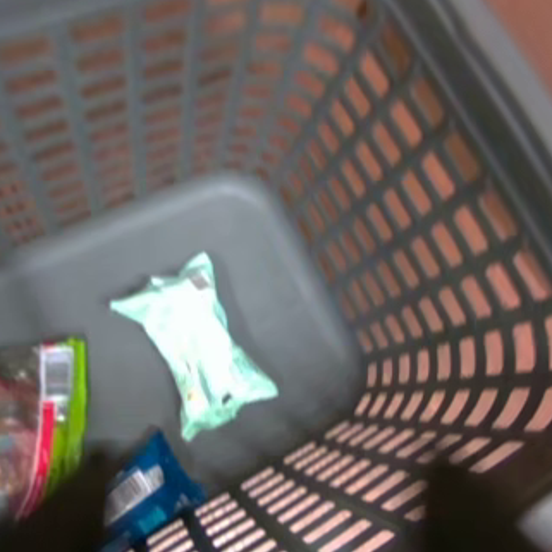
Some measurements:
Along the approach direction, how far is the white barcode @ (140, 484) past the fingertips?

20.2 cm forward.

which way in the cam pic up or down so the jaws face the white barcode @ (140, 484)

Looks like down.

Check whether the white barcode @ (140, 484) lies right of the TCP. True or false?

false

